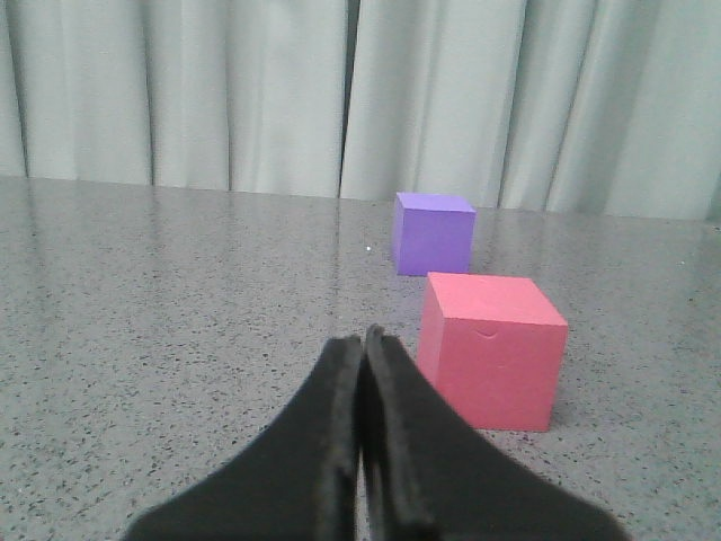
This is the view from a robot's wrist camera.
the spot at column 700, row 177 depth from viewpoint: 29 inches
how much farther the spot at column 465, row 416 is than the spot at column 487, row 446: 8 inches
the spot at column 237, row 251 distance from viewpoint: 20 inches
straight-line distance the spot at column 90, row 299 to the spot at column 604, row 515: 15 inches
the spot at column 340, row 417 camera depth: 3 inches
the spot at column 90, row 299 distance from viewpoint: 15 inches
